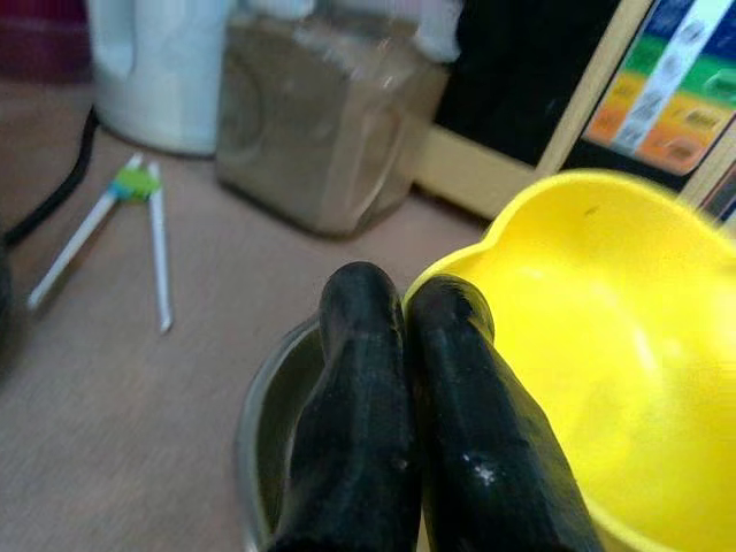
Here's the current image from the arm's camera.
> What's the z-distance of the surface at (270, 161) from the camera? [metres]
0.274 metres
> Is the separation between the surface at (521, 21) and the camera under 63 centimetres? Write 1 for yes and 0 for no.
1
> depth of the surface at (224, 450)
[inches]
6.7 inches
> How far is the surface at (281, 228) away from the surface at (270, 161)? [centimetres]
4.2 centimetres
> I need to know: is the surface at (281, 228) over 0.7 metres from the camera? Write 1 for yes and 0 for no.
0
